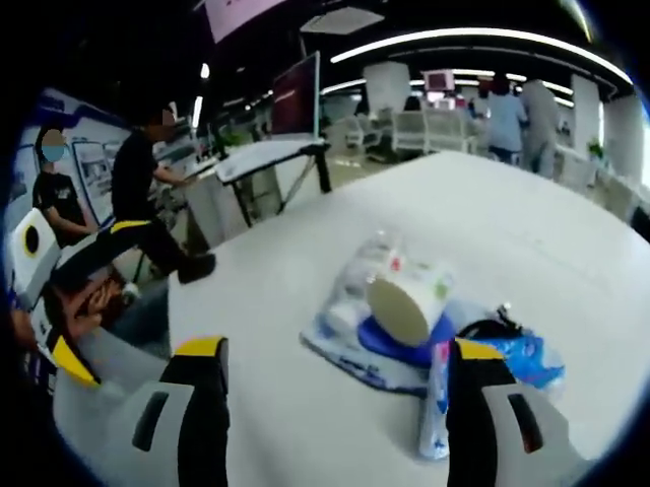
Input: Between the white packet seen at x=437, y=406 and the cup seen at x=402, y=304, what's closest to the camera? Reply in plain English.
Output: The closer one is the white packet.
Input: What's the camera's distance to the point at x=434, y=221? Reply in plain English.
Output: Approximately 38.6 centimetres.
Input: How far off is the point at x=246, y=286 from whoever took this picture? Reply in plain English.
Output: Approximately 32.3 centimetres.
Input: How far off is the cup seen at x=402, y=304 from the white packet seen at x=437, y=406? Reply in plain English.
Output: approx 9.3 centimetres
Input: The point at x=425, y=206 and the point at x=361, y=392: which of them is farther from the lens? Reply in plain English.
Output: I'd go with the point at x=425, y=206.
Input: What's the depth to the point at x=452, y=279? Reply in plain English.
Output: 19.3 centimetres or so.
Input: Taking 700 centimetres as the threshold, is the point at x=362, y=90 beyond it from the camera?
Output: Nope
Input: distance from camera to the point at x=267, y=379? Reply in plain English.
Output: 19.3 centimetres from the camera.
